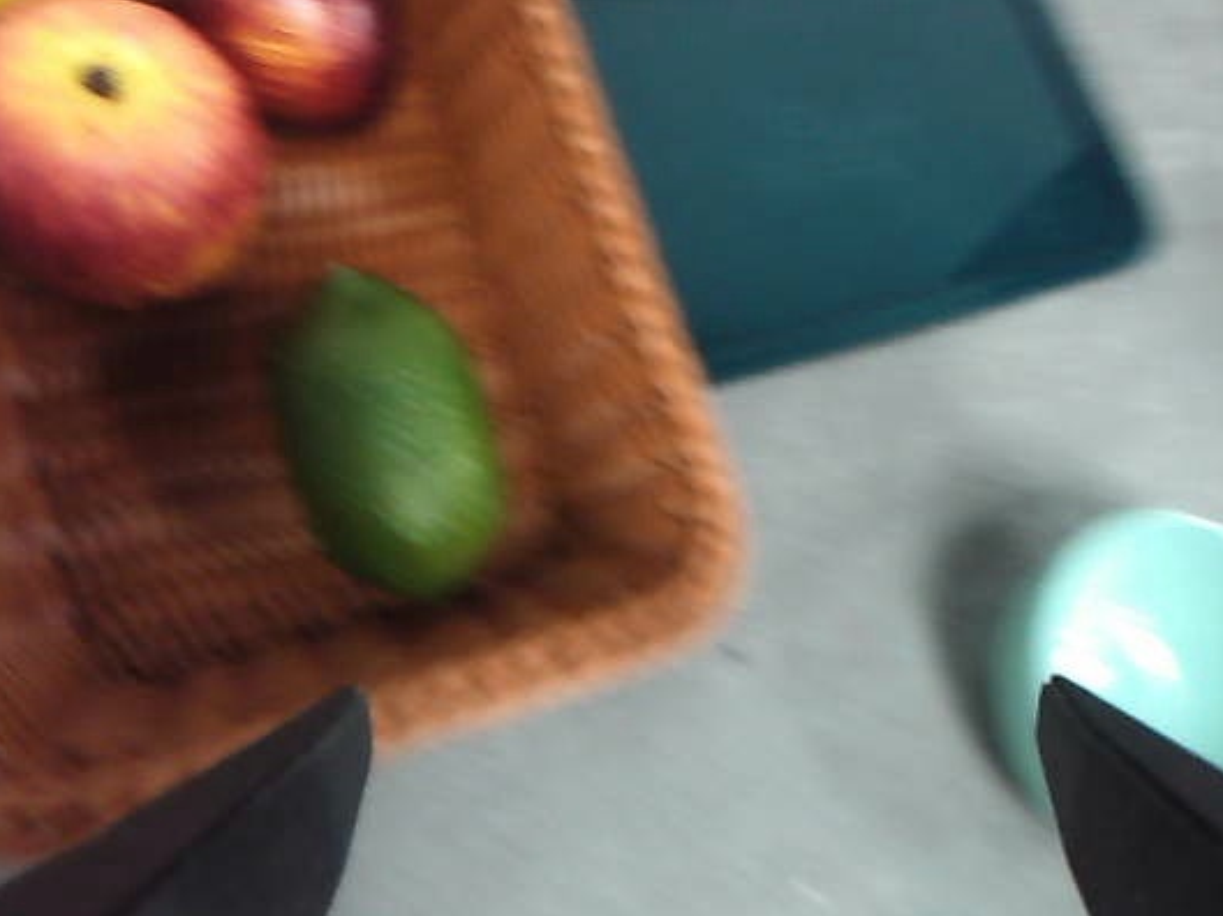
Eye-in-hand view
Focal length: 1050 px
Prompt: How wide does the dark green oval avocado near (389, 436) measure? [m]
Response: That'd be about 0.050 metres.

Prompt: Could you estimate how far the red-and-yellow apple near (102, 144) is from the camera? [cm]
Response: About 23.7 centimetres.

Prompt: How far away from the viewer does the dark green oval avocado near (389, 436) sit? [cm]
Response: Approximately 25.3 centimetres.

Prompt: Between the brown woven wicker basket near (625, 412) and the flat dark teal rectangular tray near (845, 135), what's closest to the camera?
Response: That's the brown woven wicker basket.

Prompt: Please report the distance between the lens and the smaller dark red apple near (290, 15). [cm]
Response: 27.4 centimetres.

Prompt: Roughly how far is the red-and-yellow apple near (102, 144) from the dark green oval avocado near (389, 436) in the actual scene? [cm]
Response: roughly 9.0 centimetres

